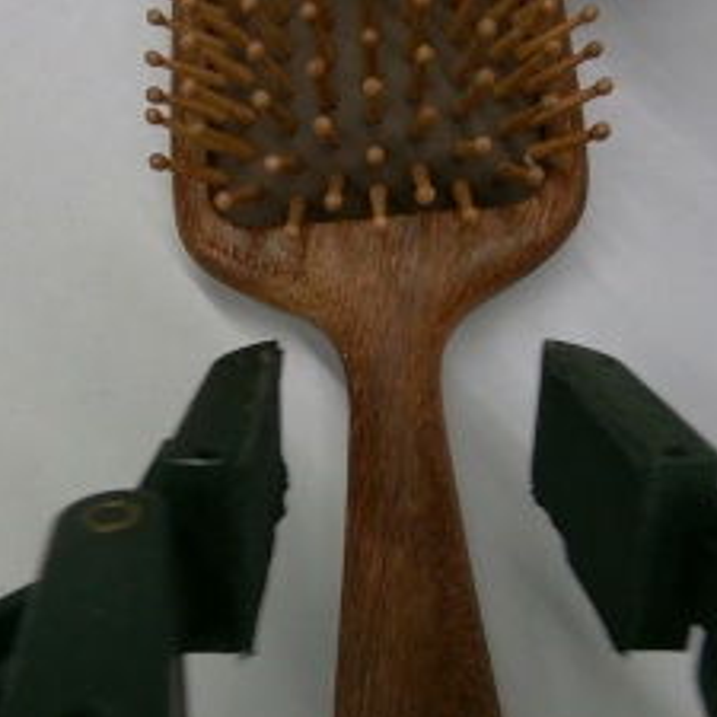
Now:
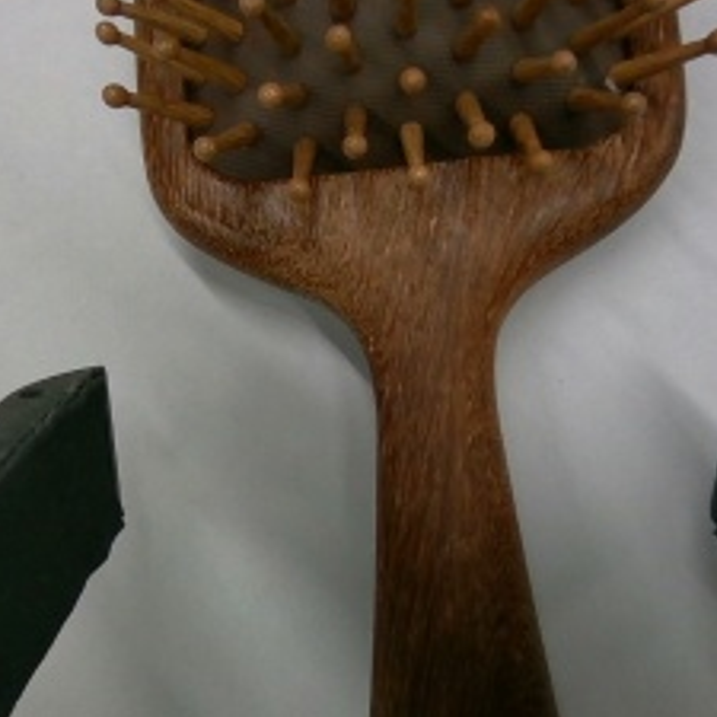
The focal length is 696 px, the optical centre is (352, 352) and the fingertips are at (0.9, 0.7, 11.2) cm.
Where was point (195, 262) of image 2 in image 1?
[209, 291]
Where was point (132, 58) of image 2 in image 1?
[168, 134]
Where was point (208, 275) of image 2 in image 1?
[219, 302]
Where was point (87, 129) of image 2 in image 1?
[126, 187]
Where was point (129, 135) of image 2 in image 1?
[162, 191]
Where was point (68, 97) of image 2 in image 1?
[113, 162]
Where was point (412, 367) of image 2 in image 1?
[376, 368]
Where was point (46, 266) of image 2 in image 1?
[90, 292]
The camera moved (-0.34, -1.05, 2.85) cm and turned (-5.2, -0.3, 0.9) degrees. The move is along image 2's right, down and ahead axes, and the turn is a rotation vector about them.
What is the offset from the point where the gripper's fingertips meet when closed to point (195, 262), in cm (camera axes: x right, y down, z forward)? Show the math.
Match in image 1: (209, 291)
Lens distortion: small
Corrected for the turn = (209, 291) rotated by (5.2, 0.3, -0.9) degrees = (210, 229)
Disparity in y = 229 − 262 = -33 px
Pixels from centre = 229 − 352 = -123 px
Depth = (focal length × move down − pixels from centre × move ahead) ÷ disparity = (696 × (-1.05) − (-123) × 2.85) ÷ (-33) = (-730.8 − (-350.55)) ÷ (-33) = -380.25 ÷ (-33) = 11.5 cm
Right of the camera = (x − centre x) × depth ÷ focal length = (195 − 352) × 11.5 ÷ 696 = -2.6 cm
Down from the camera = (y − centre y) × depth ÷ focal length = (262 − 352) × 11.5 ÷ 696 = -1.5 cm
From the fingertips = (right, down, depth) − fingertips = (-2.6, -1.5, 11.5) − (0.9, 0.7, 11.2) = (-3.5, -2.2, 0.3) cm
Would the fingertips close on that exact spot? no
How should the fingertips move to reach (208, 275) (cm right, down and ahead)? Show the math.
Match in image 1: (219, 302)
Lens distortion: small
Corrected for the turn = (219, 302) rotated by (5.2, 0.3, -0.9) degrees = (220, 240)
Disparity in y = 240 − 275 = -35 px
Pixels from centre = 240 − 352 = -112 px
Depth = (focal length × move down − pixels from centre × move ahead) ÷ disparity = (696 × (-1.05) − (-112) × 2.85) ÷ (-35) = (-730.8 − (-319.2)) ÷ (-35) = -411.6 ÷ (-35) = 11.8 cm
Right of the camera = (x − centre x) × depth ÷ focal length = (208 − 352) × 11.8 ÷ 696 = -2.4 cm
Down from the camera = (y − centre y) × depth ÷ focal length = (275 − 352) × 11.8 ÷ 696 = -1.3 cm
From the fingertips = (right, down, depth) − fingertips = (-2.4, -1.3, 11.8) − (0.9, 0.7, 11.2) = (-3.3, -2.0, 0.6) cm
Would the fingertips close on that exact spot? maybe
